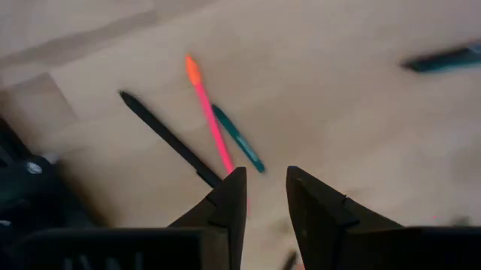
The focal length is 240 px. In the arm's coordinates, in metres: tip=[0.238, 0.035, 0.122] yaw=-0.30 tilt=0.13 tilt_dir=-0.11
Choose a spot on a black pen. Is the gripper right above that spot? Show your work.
Black pen: at (167, 139)
Spot straight below the gripper: (235, 113)
Gap right in the image ≈ -0.068 m
Gap up in the image ≈ -0.022 m
Image right, in the arm's axes = (cos(yaw), sin(yaw)) = (cos(-0.30), sin(-0.30)) = (0.955, -0.296)
Image up, in the arm's axes = (-sin(yaw), cos(yaw)) = (0.296, 0.955)
Move = gap right × image right + gap up × image up = -0.068 × (0.955, -0.296) + (-0.022) × (0.296, 0.955) = (-0.071, -0.001) m
Goal = tip + move = (0.238, 0.035) + (-0.071, -0.001) = (0.167, 0.034) m
Length of the move = √((-0.071)² + (-0.001)²) = 0.071 m
Lined up (within 0.02 m)? 0.071 ≥ 0.02, so no
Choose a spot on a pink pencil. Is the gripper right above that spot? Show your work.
Pink pencil: at (211, 124)
Spot straight below the gripper: (235, 113)
Gap right in the image ≈ -0.024 m
Gap up in the image ≈ -0.010 m
Image right, in the arm's axes = (cos(yaw), sin(yaw)) = (cos(-0.30), sin(-0.30)) = (0.955, -0.296)
Image up, in the arm's axes = (-sin(yaw), cos(yaw)) = (0.296, 0.955)
Move = gap right × image right + gap up × image up = -0.024 × (0.955, -0.296) + (-0.010) × (0.296, 0.955) = (-0.026, -0.002) m
Goal = tip + move = (0.238, 0.035) + (-0.026, -0.002) = (0.212, 0.033) m
Length of the move = √((-0.026)² + (-0.002)²) = 0.026 m
Lined up (within 0.02 m)? 0.026 ≥ 0.02, so no
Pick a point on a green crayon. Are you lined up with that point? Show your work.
Green crayon: at (238, 139)
Spot straight below the gripper: (235, 113)
Gap right in the image ≈ 0.002 m
Gap up in the image ≈ -0.026 m
Image right, in the arm's axes = (cos(yaw), sin(yaw)) = (cos(-0.30), sin(-0.30)) = (0.955, -0.296)
Image up, in the arm's axes = (-sin(yaw), cos(yaw)) = (0.296, 0.955)
Move = gap right × image right + gap up × image up = 0.002 × (0.955, -0.296) + (-0.026) × (0.296, 0.955) = (-0.006, -0.025) m
Goal = tip + move = (0.238, 0.035) + (-0.006, -0.025) = (0.232, 0.010) m
Length of the move = √((-0.006)² + (-0.025)²) = 0.026 m
Lined up (within 0.02 m)? 0.026 ≥ 0.02, so no
